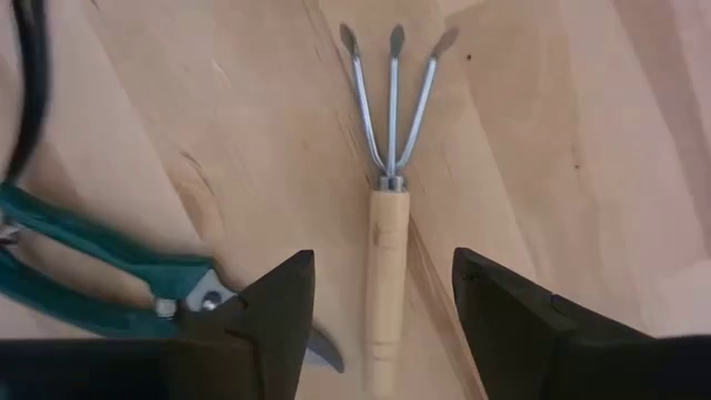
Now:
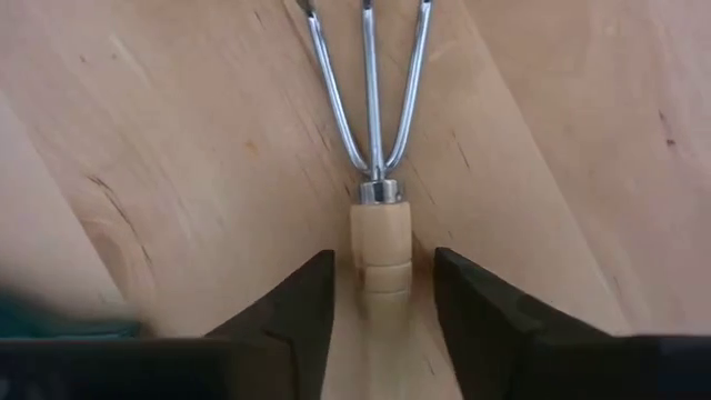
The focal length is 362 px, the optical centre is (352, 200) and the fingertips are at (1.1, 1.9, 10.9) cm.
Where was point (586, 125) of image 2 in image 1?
[526, 150]
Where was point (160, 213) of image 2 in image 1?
[233, 183]
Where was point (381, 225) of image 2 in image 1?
[391, 206]
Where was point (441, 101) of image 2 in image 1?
[436, 125]
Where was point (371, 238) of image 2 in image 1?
[384, 214]
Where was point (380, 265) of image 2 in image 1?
[389, 232]
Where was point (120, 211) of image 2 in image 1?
[203, 179]
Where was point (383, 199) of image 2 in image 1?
[394, 189]
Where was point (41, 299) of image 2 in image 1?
[148, 238]
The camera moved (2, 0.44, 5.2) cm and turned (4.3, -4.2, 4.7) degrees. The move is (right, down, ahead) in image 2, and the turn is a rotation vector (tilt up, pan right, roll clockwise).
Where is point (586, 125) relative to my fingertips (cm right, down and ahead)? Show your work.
Same point in image 1: (526, 150)
Lens distortion: small
With the camera's turn undone = (526, 150) rotated by (-4.3, 4.2, -4.7) degrees = (554, 160)
Shift in y = 160 - 125 = 35 px
Pixels from centre = 160 - 200 = -40 px
Depth = (focal length · move down - pixels from centre · move ahead) / shift = (362 · 0.44 - (-40) · 5.2) / 35 = (159.28 - (-208)) / 35 = 367.28 / 35 = 10.5 cm
Right of the camera = (x - centre x) · depth / focal length = (586 - 352) · 10.5 / 362 = 6.8 cm
Down from the camera = (y - centre y) · depth / focal length = (125 - 200) · 10.5 / 362 = -2.2 cm
Offset = (right, down, depth) - fingertips = (6.8, -2.2, 10.5) - (1.1, 1.9, 10.9) = (5.7, -4.1, -0.4) cm
Between the fingers? no
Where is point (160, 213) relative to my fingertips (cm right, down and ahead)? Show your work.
Same point in image 1: (233, 183)
Lens distortion: small
With the camera's turn undone = (233, 183) rotated by (-4.3, 4.2, -4.7) degrees = (262, 219)
Shift in x = 262 - 160 = 102 px
Pixels from centre = 262 - 352 = -90 px
Depth = (focal length · move right - pixels from centre · move ahead) / shift = (362 · 2 - (-90) · 5.2) / 102 = (724 - (-468)) / 102 = 1192 / 102 = 11.7 cm
Right of the camera = (x - centre x) · depth / focal length = (160 - 352) · 11.7 / 362 = -6.2 cm
Down from the camera = (y - centre y) · depth / focal length = (213 - 200) · 11.7 / 362 = 0.4 cm
Offset = (right, down, depth) - fingertips = (-6.2, 0.4, 11.7) - (1.1, 1.9, 10.9) = (-7.3, -1.5, 0.8) cm
Between the fingers? no
